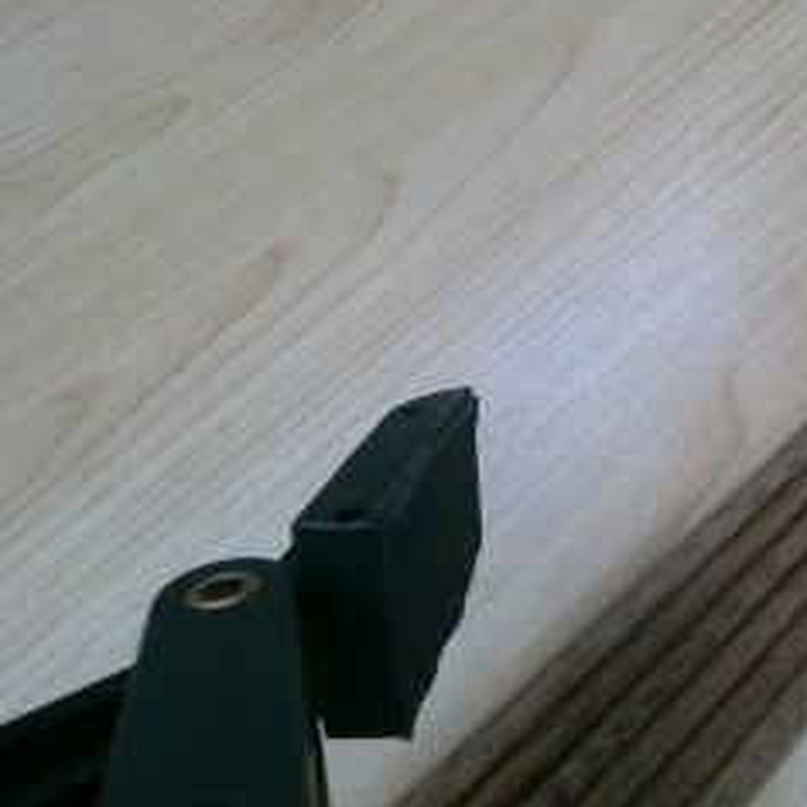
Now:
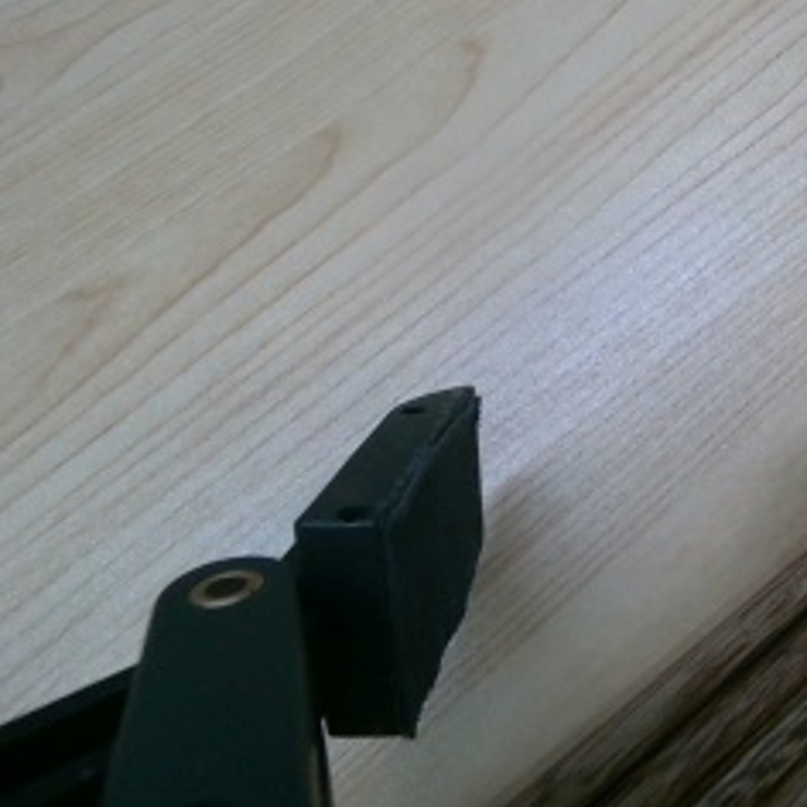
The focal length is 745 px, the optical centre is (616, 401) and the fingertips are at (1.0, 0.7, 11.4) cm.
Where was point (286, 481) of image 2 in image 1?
[247, 534]
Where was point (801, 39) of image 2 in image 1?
[652, 163]
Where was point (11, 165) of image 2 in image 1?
[5, 291]
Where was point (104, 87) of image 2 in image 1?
[82, 222]
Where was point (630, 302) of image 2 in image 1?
[519, 379]
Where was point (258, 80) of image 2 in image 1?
[212, 212]
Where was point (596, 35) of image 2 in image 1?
[489, 166]
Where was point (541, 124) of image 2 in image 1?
[446, 239]
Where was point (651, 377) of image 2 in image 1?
[535, 437]
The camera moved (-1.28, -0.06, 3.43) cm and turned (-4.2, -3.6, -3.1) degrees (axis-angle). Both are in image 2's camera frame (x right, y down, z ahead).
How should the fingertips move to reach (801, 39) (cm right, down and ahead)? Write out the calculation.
Match in image 1: (652, 163)
Lens distortion: small
With the camera's turn undone = (652, 163) rotated by (4.2, 3.6, 3.1) degrees = (716, 103)
Shift in x = 716 - 801 = -85 px
Pixels from centre = 716 - 616 = 100 px
Depth = (focal length * move right - pixels from centre * move ahead) / shift = (745 * (-1.28) - 100 * 3.43) / (-85) = (-953.6 - 343) / (-85) = -1296.6 / (-85) = 15.3 cm
Right of the camera = (x - centre x) * depth / focal length = (801 - 616) * 15.3 / 745 = 3.8 cm
Down from the camera = (y - centre y) * depth / focal length = (39 - 401) * 15.3 / 745 = -7.4 cm
From the fingertips = (right, down, depth) - fingertips = (3.8, -7.4, 15.3) - (1.0, 0.7, 11.4) = (2.8, -8.1, 3.9) cm
Between the fingers? no
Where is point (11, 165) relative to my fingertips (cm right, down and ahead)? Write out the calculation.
Match in image 1: (5, 291)
Lens distortion: small
With the camera's turn undone = (5, 291) rotated by (4.2, 3.6, 3.1) degrees = (79, 210)
Shift in x = 79 - 11 = 68 px
Pixels from centre = 79 - 616 = -537 px
Depth = (focal length * move right - pixels from centre * move ahead) / shift = (745 * (-1.28) - (-537) * 3.43) / 68 = (-953.6 - (-1841.91)) / 68 = 888.31 / 68 = 13.1 cm
Right of the camera: about -10.8 cm
Down from the camera: about -4.2 cm
From the fingertips = (right, down, depth) - fingertips = (-10.8, -4.2, 13.1) - (1.0, 0.7, 11.4) = (-11.8, -4.9, 1.7) cm
Between the fingers? no
